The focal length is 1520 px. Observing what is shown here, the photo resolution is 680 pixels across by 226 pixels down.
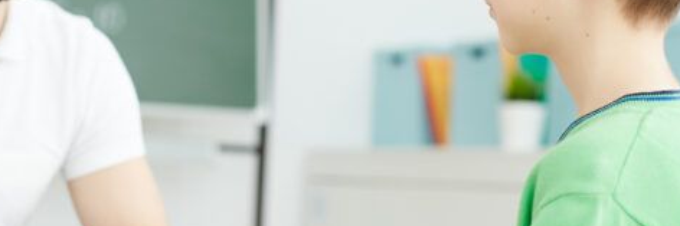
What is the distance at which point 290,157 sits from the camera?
3.73 meters

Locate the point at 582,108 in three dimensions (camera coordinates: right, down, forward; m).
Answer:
(0.18, 0.00, 1.12)

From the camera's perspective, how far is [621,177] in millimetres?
972

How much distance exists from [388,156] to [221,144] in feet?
1.36

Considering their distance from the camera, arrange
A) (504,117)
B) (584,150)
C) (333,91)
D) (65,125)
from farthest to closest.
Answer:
(333,91) → (504,117) → (65,125) → (584,150)

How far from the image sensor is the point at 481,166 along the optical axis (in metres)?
3.15

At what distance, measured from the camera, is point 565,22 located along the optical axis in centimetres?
110

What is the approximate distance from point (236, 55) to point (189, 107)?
0.53ft

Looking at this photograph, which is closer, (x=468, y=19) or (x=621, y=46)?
(x=621, y=46)

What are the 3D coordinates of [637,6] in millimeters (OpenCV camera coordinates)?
(216, -77, 1110)

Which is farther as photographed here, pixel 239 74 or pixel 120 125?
pixel 239 74

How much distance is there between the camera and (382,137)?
147 inches

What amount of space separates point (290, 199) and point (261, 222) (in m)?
0.19

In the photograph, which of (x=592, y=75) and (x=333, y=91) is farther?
(x=333, y=91)

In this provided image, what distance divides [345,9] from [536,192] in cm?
275

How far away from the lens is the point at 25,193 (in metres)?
1.72

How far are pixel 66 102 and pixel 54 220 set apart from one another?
1.65 metres

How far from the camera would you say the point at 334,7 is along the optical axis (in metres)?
3.75

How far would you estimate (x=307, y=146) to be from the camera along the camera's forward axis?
148 inches

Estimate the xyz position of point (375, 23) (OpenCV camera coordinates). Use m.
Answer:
(0.09, -0.22, 3.80)

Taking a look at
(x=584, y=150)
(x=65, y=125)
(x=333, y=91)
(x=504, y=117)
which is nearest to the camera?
(x=584, y=150)

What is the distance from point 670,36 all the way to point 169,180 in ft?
4.03

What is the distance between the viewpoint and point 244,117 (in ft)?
11.0
